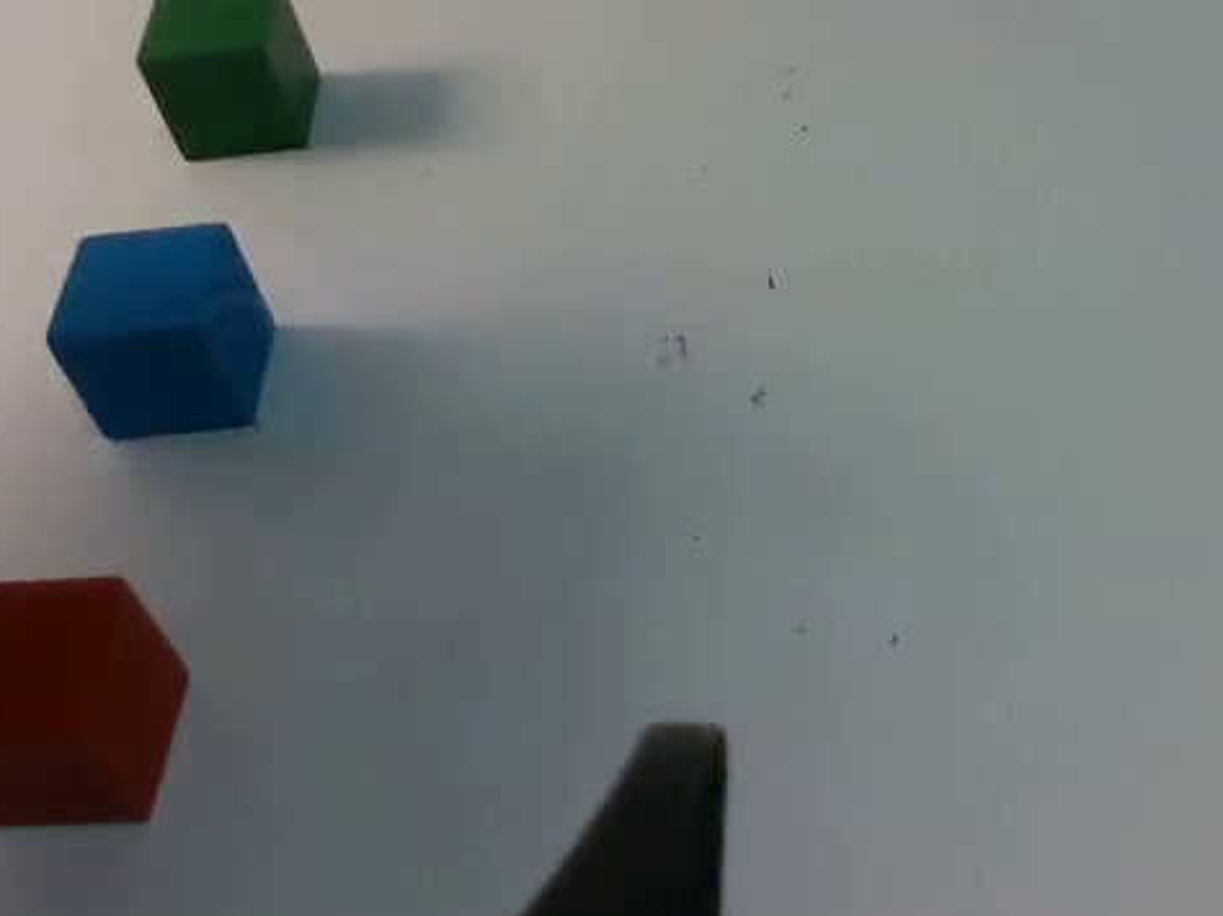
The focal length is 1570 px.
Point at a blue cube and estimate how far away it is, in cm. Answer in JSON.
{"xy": [161, 326], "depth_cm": 50.3}
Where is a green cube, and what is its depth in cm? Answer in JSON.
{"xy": [225, 60], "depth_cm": 60.6}
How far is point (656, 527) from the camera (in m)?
0.496
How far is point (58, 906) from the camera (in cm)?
43.0
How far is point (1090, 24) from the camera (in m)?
0.648
